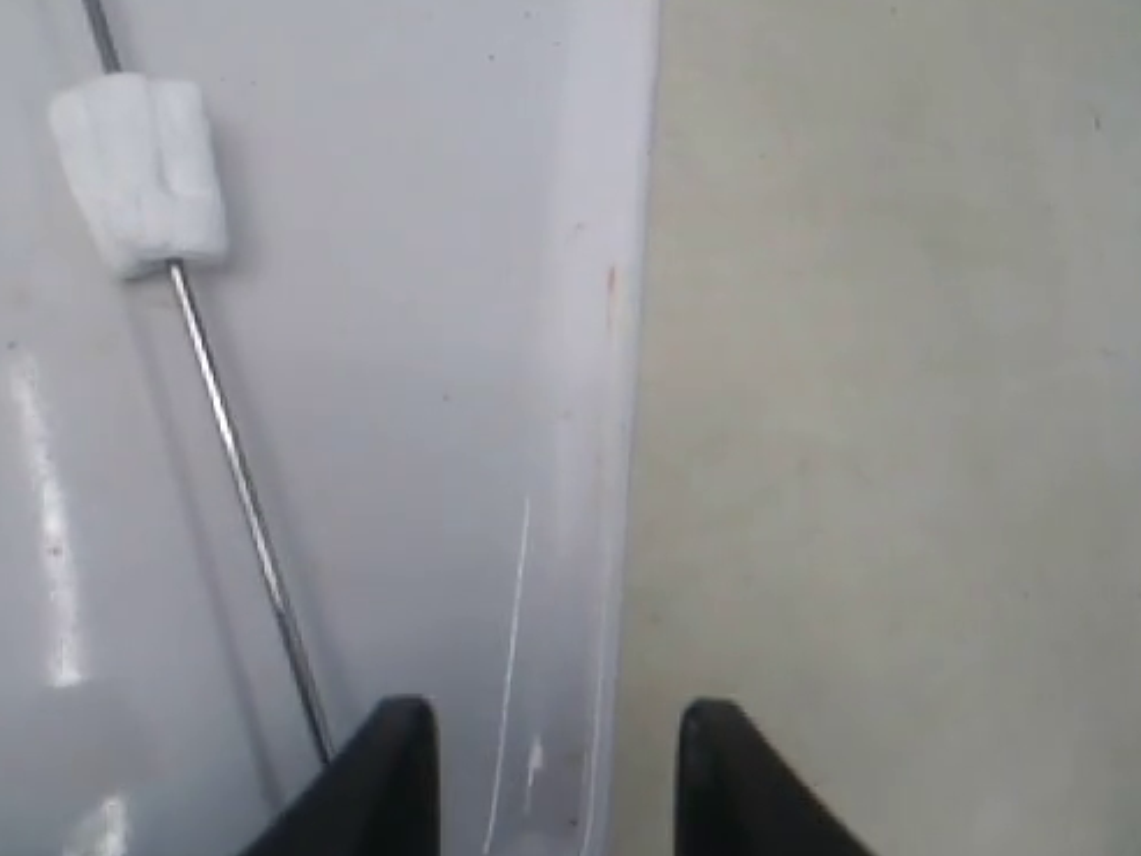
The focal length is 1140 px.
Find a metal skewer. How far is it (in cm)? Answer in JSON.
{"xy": [288, 629], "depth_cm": 17.8}
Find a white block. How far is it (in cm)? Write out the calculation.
Pixel: (128, 131)
Opposite edges: (120, 75), (157, 269)
Apparent span = sqrt((157 - 120)**2 + (269 - 75)**2) = 197 px
Real span ~ 2.9 cm
Distance = focal length * real span / apparent span = 1140 * 2.9 / 197 = 16.8 cm
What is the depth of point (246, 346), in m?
0.180
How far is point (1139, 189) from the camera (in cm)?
50.1
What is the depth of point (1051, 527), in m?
0.387
